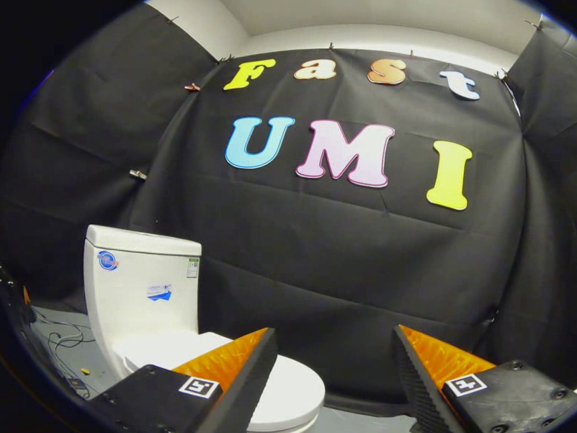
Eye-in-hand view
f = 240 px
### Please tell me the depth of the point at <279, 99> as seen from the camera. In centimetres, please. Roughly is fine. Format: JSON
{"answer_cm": 115}

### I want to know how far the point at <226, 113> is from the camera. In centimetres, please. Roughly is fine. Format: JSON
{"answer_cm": 125}

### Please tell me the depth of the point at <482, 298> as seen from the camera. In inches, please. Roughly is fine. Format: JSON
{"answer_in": 21}

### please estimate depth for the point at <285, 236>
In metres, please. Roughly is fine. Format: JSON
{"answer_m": 0.87}

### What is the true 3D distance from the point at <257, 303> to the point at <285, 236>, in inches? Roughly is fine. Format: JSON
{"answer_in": 12}

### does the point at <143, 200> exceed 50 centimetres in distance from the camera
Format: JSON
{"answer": true}

